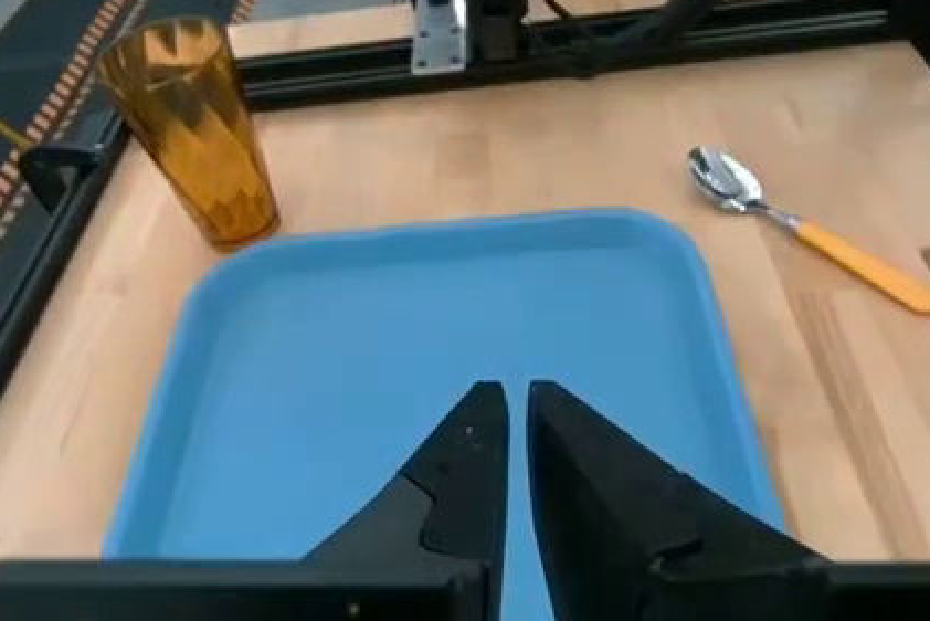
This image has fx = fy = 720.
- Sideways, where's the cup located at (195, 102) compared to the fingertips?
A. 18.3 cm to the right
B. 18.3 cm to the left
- B
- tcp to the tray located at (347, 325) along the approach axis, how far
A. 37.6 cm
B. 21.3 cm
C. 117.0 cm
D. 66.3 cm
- A
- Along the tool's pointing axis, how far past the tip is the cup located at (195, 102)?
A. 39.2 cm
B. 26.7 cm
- A
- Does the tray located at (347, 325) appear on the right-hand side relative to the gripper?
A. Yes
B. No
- B
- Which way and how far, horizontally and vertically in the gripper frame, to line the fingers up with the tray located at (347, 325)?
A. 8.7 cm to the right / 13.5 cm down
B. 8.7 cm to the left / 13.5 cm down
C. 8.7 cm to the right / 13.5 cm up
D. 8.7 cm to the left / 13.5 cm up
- B
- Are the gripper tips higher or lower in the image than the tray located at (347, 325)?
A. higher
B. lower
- B
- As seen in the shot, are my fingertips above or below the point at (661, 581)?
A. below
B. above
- B
